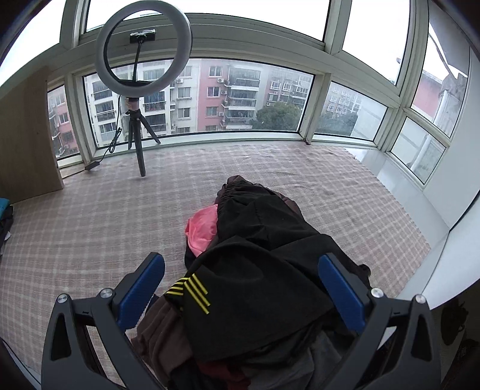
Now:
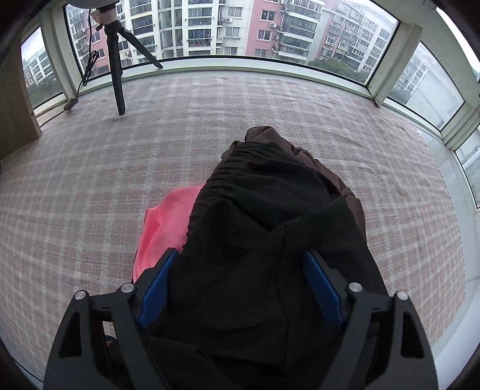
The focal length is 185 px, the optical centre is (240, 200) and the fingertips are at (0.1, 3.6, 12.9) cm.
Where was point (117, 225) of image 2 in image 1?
[166, 234]
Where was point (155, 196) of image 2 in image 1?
[186, 217]
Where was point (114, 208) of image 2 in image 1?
[161, 226]
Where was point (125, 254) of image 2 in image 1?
[175, 247]
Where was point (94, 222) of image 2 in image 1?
[148, 236]
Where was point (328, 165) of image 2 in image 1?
[274, 189]
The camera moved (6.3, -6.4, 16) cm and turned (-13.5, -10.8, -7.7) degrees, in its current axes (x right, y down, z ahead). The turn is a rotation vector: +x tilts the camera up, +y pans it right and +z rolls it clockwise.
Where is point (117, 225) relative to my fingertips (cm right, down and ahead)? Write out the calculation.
Same point in image 1: (166, 234)
Lens distortion: too large to triangulate
Depth: about 22.5 cm
Right of the camera: about -17.9 cm
Down from the camera: about 3.6 cm
From the fingertips = (right, down, depth) - fingertips = (-17.9, 3.6, 22.5) - (0.1, 3.6, 12.9) = (-18.0, 0.0, 9.6) cm
Between the fingers? no
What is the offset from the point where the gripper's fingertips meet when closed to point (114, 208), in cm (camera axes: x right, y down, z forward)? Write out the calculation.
Same point in image 1: (161, 226)
Lens distortion: too large to triangulate
Depth: about 23.8 cm
Right of the camera: about -19.4 cm
Down from the camera: about 1.1 cm
From the fingertips = (right, down, depth) - fingertips = (-19.4, 1.1, 23.8) - (0.1, 3.6, 12.9) = (-19.5, -2.5, 10.9) cm
Between the fingers? no
